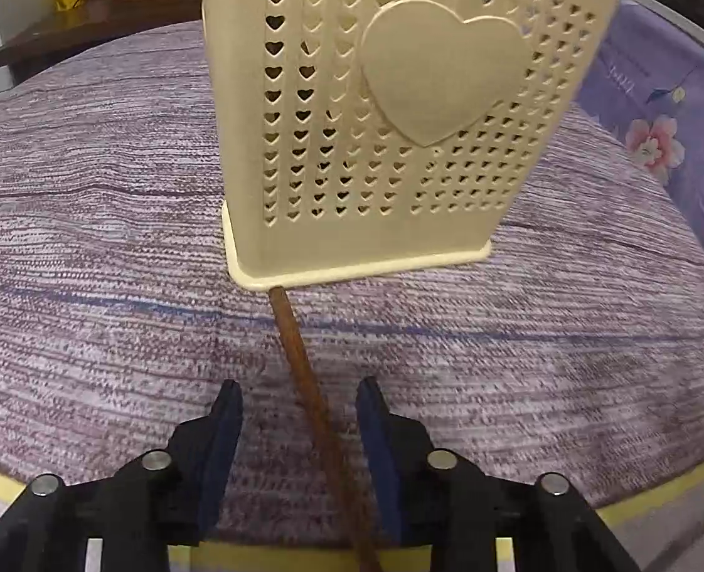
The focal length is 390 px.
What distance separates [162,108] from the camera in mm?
239

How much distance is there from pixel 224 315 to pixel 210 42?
0.103 meters

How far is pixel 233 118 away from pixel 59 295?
0.119m

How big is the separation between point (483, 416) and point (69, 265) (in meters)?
0.195

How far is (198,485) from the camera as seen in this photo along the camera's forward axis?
0.068 m

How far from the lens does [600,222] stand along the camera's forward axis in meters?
0.239

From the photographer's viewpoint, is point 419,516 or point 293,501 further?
point 293,501

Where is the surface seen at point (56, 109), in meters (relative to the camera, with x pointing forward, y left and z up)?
(0.233, 0.248, 0.156)

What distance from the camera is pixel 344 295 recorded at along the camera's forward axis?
0.164 m

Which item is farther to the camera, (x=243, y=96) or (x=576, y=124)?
(x=576, y=124)

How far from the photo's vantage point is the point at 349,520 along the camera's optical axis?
11.0cm

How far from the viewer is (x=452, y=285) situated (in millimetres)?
178

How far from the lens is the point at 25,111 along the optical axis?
22.9 centimetres

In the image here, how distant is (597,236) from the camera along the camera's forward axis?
0.227 meters

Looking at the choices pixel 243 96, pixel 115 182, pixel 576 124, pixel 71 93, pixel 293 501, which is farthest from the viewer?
pixel 576 124

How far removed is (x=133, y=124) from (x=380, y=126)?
0.207m

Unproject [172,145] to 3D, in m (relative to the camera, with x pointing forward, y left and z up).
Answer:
(0.212, 0.111, 0.090)

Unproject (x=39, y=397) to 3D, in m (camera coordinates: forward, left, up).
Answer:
(0.109, 0.121, -0.045)

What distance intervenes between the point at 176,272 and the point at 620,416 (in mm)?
224

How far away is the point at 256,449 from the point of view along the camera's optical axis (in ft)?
0.391

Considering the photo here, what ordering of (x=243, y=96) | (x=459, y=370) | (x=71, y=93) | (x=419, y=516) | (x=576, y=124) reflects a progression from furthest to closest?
1. (x=576, y=124)
2. (x=71, y=93)
3. (x=459, y=370)
4. (x=243, y=96)
5. (x=419, y=516)

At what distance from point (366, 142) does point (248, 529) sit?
0.424ft
